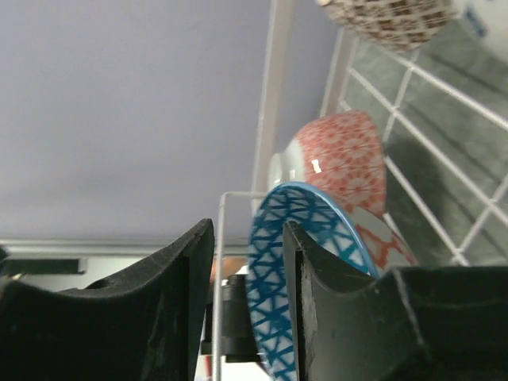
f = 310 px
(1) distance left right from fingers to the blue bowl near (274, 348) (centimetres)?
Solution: 1.1 cm to the right.
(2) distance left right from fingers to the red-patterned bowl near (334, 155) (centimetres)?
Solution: 4.9 cm to the right.
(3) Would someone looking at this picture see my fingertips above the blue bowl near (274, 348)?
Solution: Yes.
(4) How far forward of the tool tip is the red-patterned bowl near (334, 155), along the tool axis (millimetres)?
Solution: 57 mm.
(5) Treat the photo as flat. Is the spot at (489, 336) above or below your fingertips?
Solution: Below.
